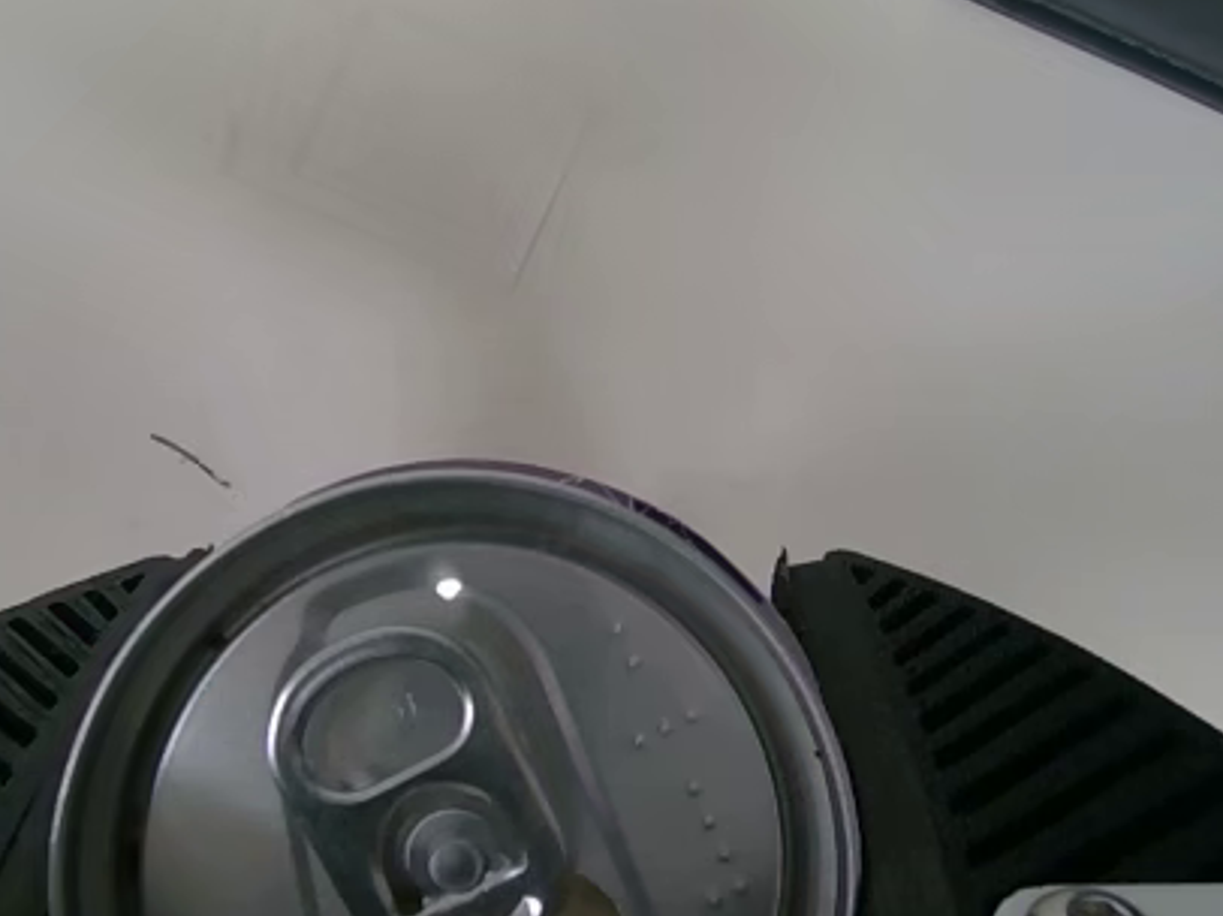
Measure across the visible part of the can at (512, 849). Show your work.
Physical size ≈ 5.5 cm
Edge pixels: (52, 849), (857, 849)
Size in pixels = 857 - 52 = 805 px
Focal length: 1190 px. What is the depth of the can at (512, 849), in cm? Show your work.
Depth = focal length · physical size / size in pixels = 1190 · 5.5 / 805 = 8.1 cm
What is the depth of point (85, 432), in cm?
28.0
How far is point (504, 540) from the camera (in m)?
0.09
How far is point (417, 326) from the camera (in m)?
0.28
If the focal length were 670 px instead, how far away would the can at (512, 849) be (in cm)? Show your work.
Depth = focal length · physical size / size in pixels = 670 · 5.5 / 805 = 4.6 cm
